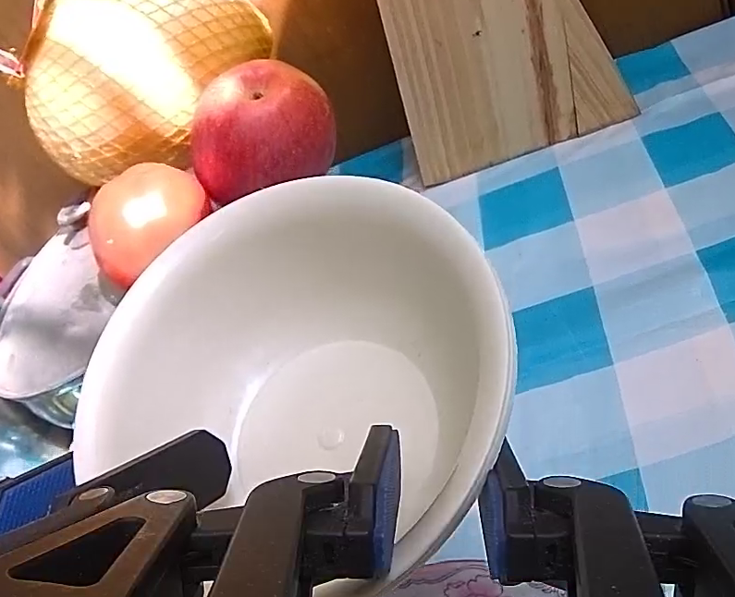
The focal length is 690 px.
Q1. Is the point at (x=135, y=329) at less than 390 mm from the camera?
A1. yes

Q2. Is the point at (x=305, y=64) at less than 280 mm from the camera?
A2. no

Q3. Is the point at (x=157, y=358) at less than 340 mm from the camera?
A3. yes

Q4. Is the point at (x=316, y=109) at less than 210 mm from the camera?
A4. no

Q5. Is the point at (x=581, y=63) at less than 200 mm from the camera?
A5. no

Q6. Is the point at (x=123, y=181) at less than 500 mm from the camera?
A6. yes

